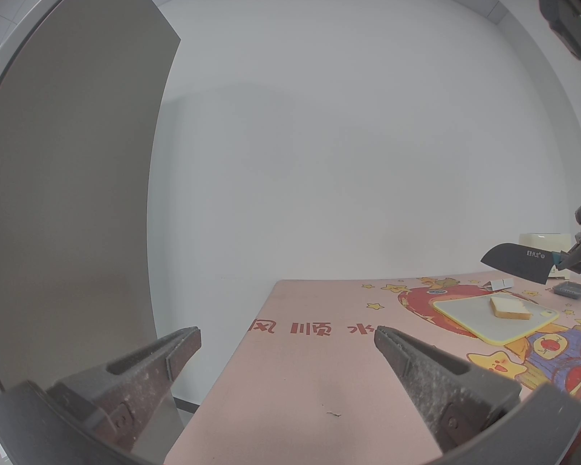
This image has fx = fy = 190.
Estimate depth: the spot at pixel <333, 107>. 0.591 m
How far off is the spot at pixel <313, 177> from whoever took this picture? 0.592 m
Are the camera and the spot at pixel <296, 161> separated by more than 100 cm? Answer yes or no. no
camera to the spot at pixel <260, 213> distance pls 0.594 m
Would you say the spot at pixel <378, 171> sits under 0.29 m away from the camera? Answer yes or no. no
